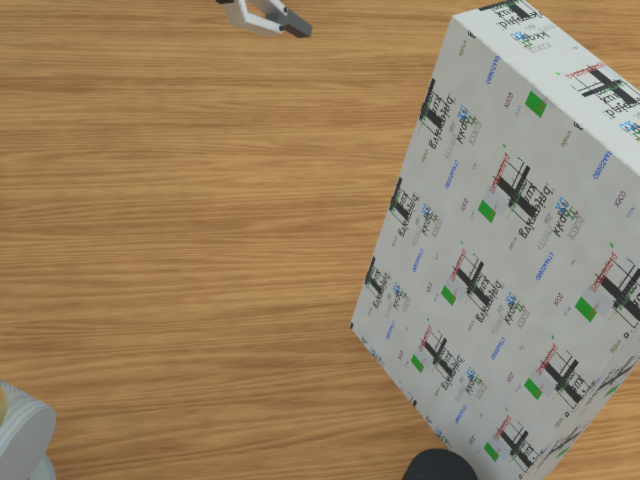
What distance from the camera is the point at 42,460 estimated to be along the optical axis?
1.784 feet

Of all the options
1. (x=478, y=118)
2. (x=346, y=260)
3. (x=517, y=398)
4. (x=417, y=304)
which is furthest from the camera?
(x=346, y=260)

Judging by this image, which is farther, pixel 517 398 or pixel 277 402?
pixel 277 402

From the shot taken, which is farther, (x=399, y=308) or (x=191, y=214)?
(x=191, y=214)

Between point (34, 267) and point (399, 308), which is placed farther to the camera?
point (34, 267)

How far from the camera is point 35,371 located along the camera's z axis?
0.624 meters

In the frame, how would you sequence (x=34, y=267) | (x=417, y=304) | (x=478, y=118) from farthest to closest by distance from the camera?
(x=34, y=267) > (x=417, y=304) > (x=478, y=118)

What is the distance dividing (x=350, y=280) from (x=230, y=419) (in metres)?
0.172

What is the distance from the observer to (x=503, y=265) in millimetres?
516

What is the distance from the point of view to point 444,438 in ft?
2.094

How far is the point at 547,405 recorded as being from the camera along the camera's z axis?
527 mm

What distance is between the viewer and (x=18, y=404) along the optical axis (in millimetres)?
460

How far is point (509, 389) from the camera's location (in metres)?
0.553

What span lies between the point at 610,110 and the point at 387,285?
0.236m

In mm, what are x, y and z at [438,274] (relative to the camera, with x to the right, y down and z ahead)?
(80, 23, 574)

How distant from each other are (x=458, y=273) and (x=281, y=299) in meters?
0.197

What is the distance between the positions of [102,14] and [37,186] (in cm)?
26.9

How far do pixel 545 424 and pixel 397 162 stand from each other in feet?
1.218

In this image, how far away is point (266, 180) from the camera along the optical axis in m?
0.797

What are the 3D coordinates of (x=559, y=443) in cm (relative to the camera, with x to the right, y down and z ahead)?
(16.0, 13.6, 56.7)

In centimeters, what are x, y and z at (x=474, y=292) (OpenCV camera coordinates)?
(10.0, 3.4, 54.8)

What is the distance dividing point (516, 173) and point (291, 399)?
264 mm

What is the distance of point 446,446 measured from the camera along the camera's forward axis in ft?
2.099
